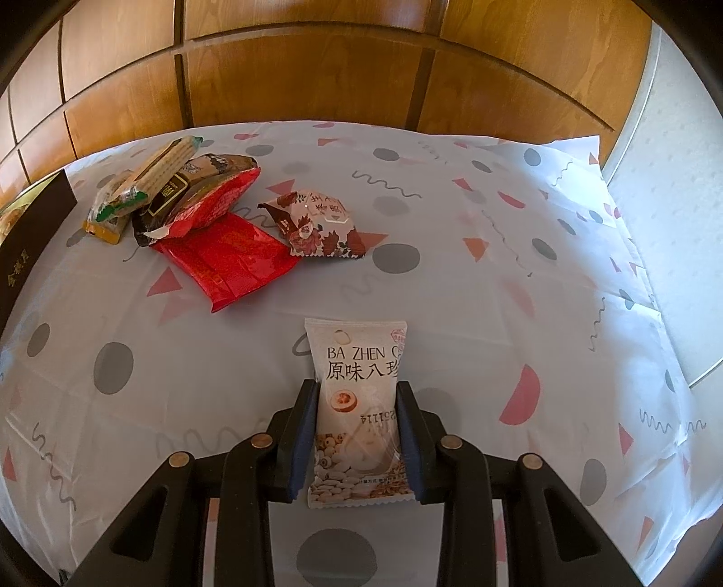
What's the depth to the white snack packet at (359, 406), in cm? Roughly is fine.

Approximately 11 centimetres.

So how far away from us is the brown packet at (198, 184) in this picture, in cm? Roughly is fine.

The camera is 16 centimetres from the brown packet at (198, 184).

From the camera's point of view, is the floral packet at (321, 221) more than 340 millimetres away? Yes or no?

no

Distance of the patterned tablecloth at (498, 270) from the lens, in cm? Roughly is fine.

I'd estimate 18 centimetres.

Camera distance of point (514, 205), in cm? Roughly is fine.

Its depth is about 25 centimetres.

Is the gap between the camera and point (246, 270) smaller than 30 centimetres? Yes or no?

yes

